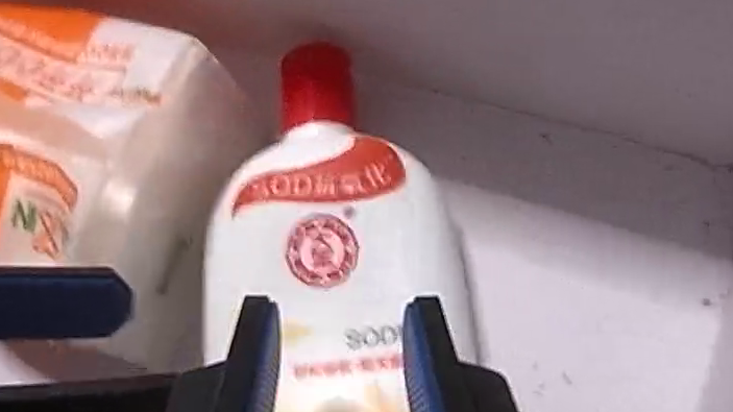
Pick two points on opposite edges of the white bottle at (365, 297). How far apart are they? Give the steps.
Real span ≈ 7.0 cm
Endpoints: (204, 307), (468, 292)
Span in pixels = √((468 − 204)² + (307 − 292)²) = 264 px
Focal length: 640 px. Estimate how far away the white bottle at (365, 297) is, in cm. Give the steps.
Depth = focal length × real span / span in pixels = 640 × 7.0 / 264 = 17.0 cm
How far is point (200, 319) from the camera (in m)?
0.198
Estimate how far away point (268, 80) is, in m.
0.231
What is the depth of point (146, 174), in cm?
16.2
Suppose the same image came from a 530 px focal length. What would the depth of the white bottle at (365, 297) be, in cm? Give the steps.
Depth = focal length × real span / span in pixels = 530 × 7.0 / 264 = 14.1 cm
